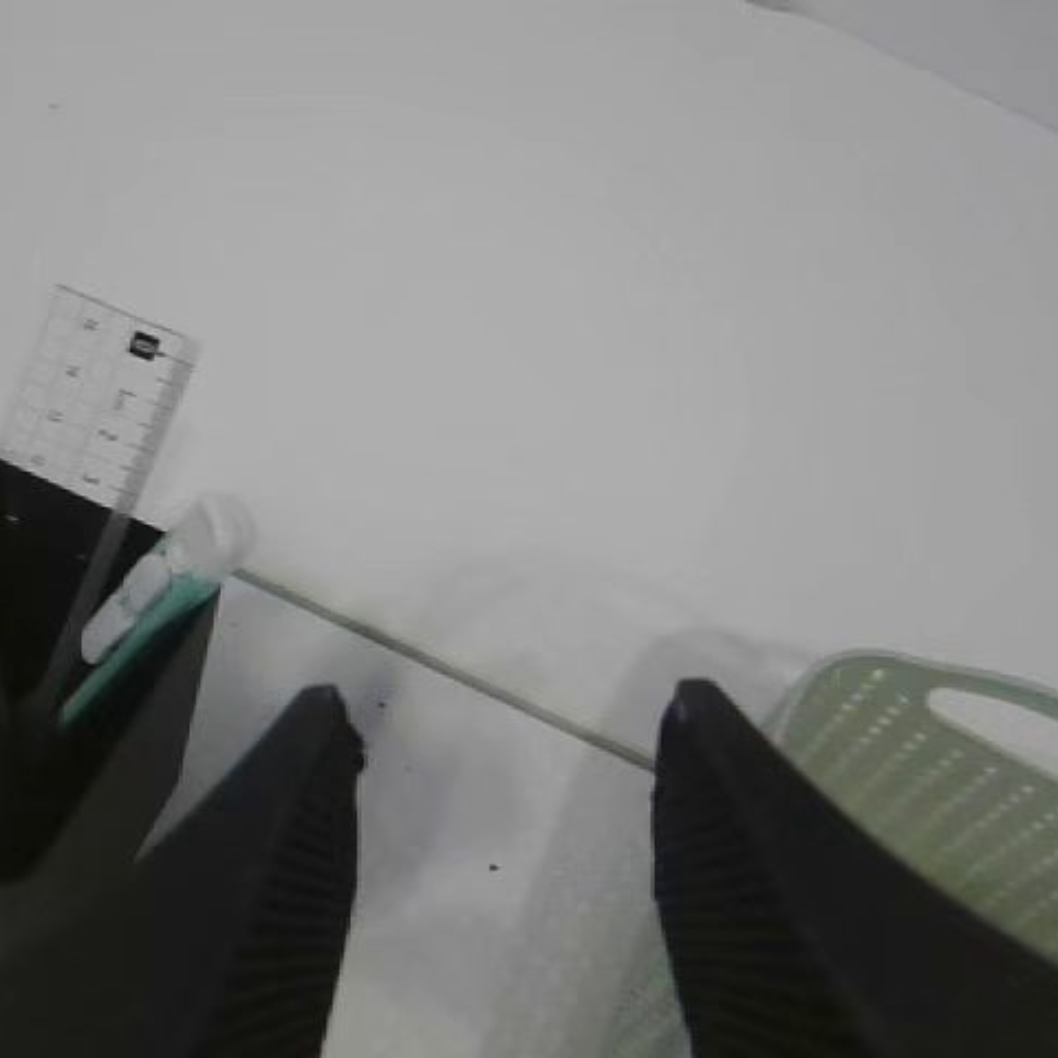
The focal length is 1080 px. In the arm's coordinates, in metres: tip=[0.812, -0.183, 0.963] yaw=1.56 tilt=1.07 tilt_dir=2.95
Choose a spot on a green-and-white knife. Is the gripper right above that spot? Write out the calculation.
Green-and-white knife: at (153, 609)
Where the gripper would land: (258, 1017)
Error right in the image ≈ -0.040 m
Error up in the image ≈ 0.058 m
Image right, in the arm's axes = (cos(yaw), sin(yaw)) = (cos(1.56), sin(1.56)) = (0.011, 1.000)
Image up, in the arm's axes = (-sin(yaw), cos(yaw)) = (-1.000, 0.011)
Move = error right × image right + error up × image up = -0.040 × (0.011, 1.000) + 0.058 × (-1.000, 0.011) = (-0.058, -0.039) m
Goal = tip + move = (0.812, -0.183) + (-0.058, -0.039) = (0.754, -0.222) m
Length of the move = √((-0.058)² + (-0.039)²) = 0.070 m
Lined up (within 0.02 m)? 0.070 ≥ 0.02, so no
